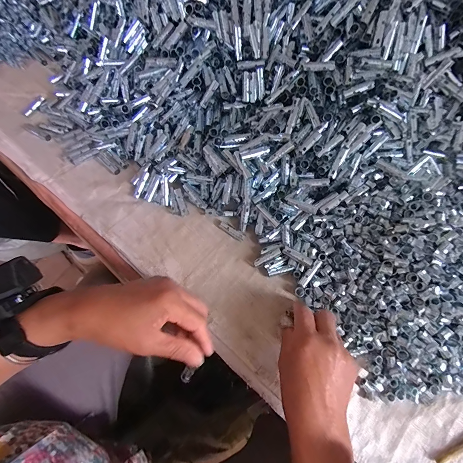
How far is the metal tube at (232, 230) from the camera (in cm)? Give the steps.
Opposite edges: (219, 223), (243, 239)
Physical span ≈ 4.0 cm
Apparent span = √((243 − 219)² + (239 − 223)²) = 29 px
Focal length ≈ 280 px
Depth = focal length × physical span / apparent span = 280 × 4.0 / 29 = 38.6 cm
